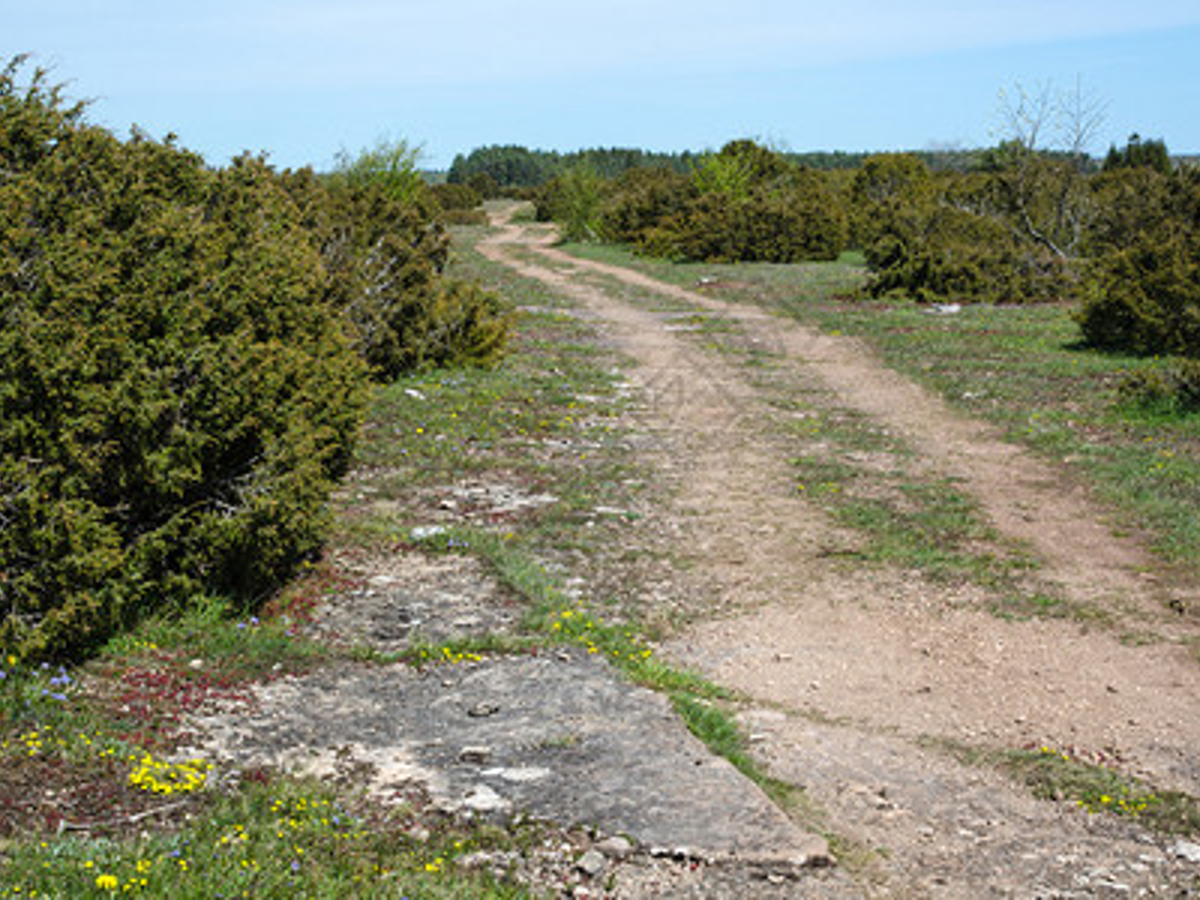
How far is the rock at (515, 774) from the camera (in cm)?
423.2
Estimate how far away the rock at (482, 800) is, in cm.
398.8
